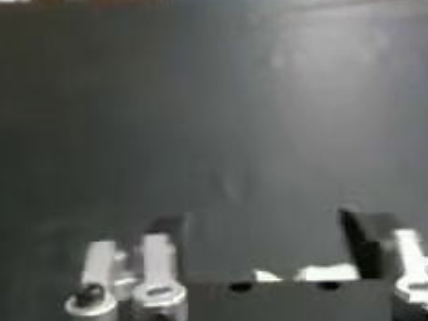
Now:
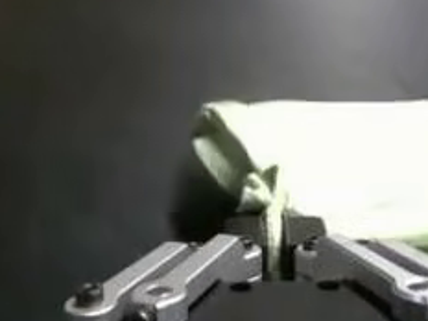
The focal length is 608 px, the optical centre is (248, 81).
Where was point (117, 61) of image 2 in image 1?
[112, 153]
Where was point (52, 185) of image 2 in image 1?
out of view
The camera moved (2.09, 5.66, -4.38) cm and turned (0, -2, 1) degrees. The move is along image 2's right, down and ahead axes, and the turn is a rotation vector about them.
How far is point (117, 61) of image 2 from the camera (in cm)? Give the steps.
Same point in image 1: (112, 153)
Lens distortion: small
Without the rotation = (112, 153) rotated by (0, 2, -1) degrees = (135, 155)
Disparity in y = 155 - 61 = 94 px
Pixels from centre = 155 - 81 = 74 px
Depth = (focal length × move down - pixels from centre × move ahead) / disparity = (608 × 5.66 - 74 × (-4.38)) / 94 = (3441.28 - (-324.12)) / 94 = 3765.4 / 94 = 40.1 cm
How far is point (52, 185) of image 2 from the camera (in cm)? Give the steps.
Same point in image 1: out of view, so can't triangulate
Depth by eye ≈ 29.3 cm
